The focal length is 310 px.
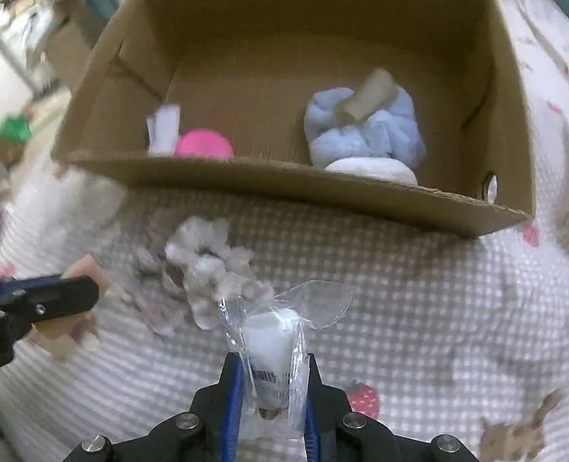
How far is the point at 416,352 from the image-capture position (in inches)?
5.58

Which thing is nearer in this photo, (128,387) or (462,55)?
(128,387)

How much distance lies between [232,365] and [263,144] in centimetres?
17.2

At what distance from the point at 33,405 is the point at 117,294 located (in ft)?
0.342

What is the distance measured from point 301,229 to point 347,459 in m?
0.131

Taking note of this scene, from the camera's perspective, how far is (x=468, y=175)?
190mm

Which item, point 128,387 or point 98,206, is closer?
point 128,387

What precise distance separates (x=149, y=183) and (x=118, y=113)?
0.191 feet

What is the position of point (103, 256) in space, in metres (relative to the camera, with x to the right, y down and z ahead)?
(-0.130, 0.014, 0.193)

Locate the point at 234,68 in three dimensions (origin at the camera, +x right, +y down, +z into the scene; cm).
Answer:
(-4.3, -15.2, 25.3)

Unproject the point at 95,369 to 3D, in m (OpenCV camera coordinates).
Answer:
(-0.118, 0.081, 0.149)

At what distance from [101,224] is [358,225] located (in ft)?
0.593

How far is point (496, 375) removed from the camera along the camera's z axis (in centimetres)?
12.6

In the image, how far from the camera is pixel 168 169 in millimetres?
164

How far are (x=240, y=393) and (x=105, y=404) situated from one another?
10.8cm

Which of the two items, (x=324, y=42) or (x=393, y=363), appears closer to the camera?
(x=393, y=363)

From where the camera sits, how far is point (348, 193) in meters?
0.147

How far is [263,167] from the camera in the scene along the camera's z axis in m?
0.136

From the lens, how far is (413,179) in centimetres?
16.3

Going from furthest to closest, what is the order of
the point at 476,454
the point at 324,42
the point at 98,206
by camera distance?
the point at 324,42
the point at 98,206
the point at 476,454

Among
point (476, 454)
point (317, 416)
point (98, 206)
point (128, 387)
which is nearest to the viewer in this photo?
point (317, 416)

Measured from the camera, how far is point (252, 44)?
0.255 m

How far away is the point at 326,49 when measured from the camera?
239mm
